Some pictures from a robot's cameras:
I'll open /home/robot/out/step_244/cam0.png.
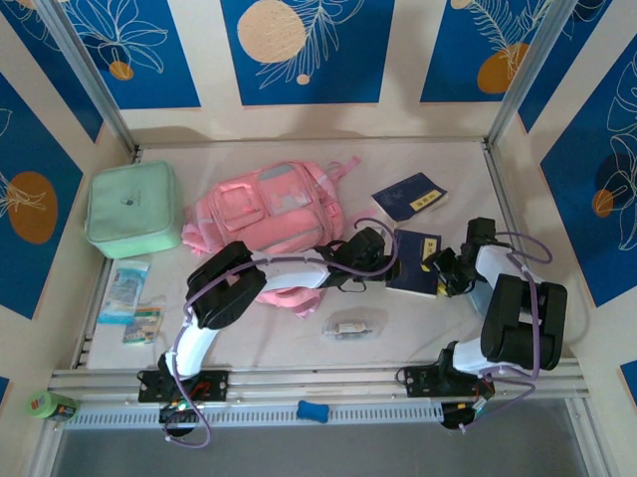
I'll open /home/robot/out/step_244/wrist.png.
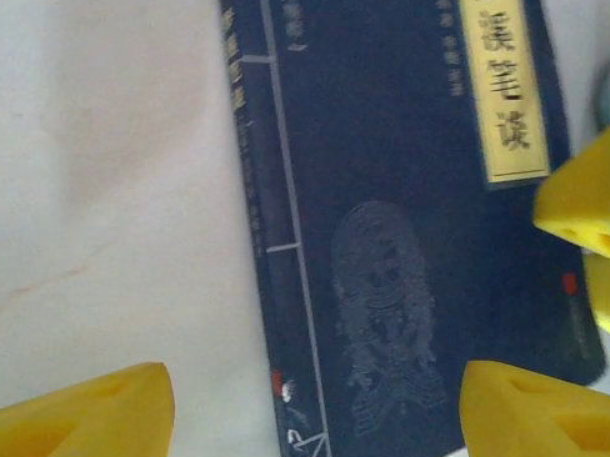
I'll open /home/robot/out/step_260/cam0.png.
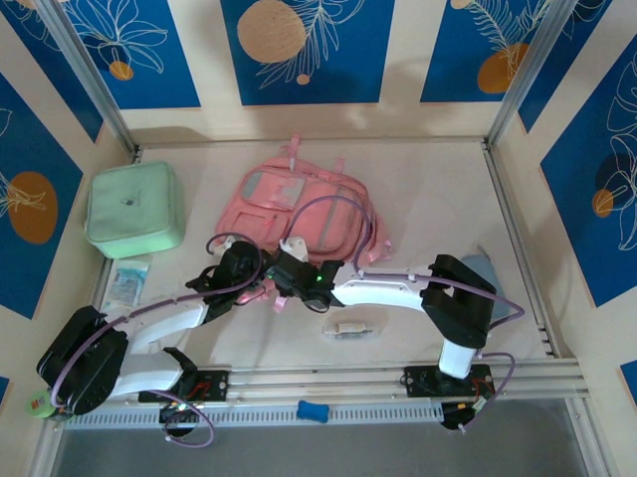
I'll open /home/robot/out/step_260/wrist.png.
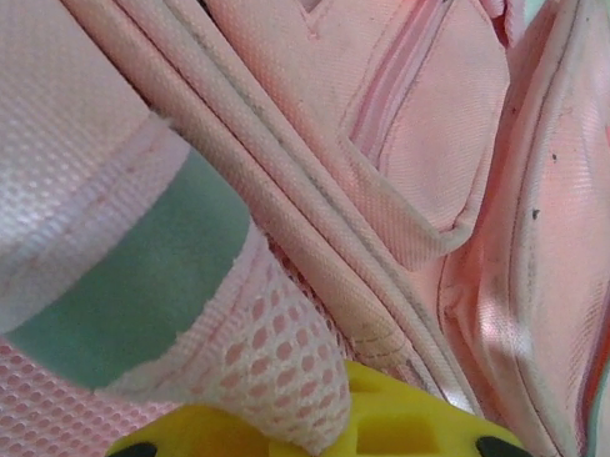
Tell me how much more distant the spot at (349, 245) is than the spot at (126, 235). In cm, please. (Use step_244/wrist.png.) 2.4
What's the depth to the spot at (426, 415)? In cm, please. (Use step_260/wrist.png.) 7.1
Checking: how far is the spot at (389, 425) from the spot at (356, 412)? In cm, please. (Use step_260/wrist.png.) 0.5
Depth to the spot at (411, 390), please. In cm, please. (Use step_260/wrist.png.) 8.0
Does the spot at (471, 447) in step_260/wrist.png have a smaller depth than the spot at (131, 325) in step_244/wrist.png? yes
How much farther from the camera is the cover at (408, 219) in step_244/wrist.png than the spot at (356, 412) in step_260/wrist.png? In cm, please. 7.5
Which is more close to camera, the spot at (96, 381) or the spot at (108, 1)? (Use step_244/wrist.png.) spot at (96, 381)
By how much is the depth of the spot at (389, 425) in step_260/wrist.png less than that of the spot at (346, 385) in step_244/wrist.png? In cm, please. 6.3
